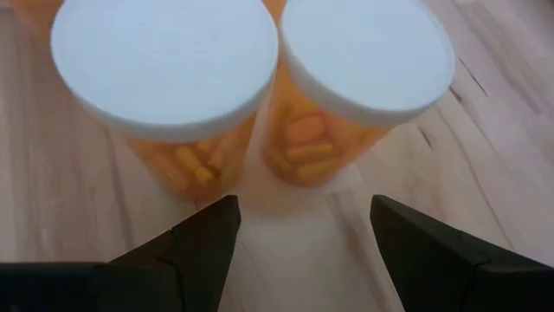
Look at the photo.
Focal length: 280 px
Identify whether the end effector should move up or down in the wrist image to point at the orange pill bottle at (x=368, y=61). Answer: up
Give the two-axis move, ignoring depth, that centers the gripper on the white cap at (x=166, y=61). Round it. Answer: 3 centimetres left; 5 centimetres up
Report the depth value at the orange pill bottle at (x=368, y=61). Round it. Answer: 6 centimetres
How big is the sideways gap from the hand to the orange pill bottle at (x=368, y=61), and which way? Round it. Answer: 1 centimetre right
